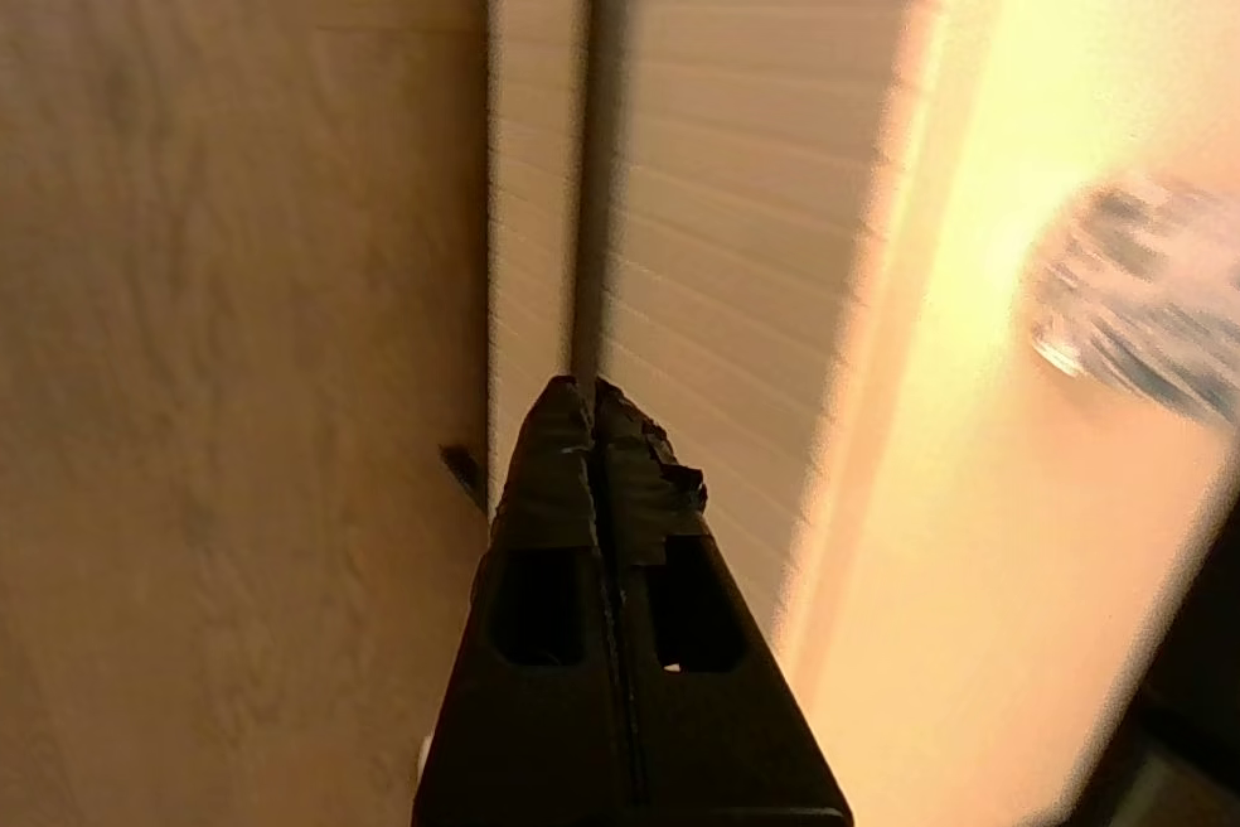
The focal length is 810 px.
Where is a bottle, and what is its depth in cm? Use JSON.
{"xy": [1177, 317], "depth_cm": 24.7}
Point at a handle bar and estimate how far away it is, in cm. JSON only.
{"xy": [591, 189], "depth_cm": 38.7}
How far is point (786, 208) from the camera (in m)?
0.28
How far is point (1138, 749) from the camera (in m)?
0.65
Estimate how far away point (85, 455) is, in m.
0.60
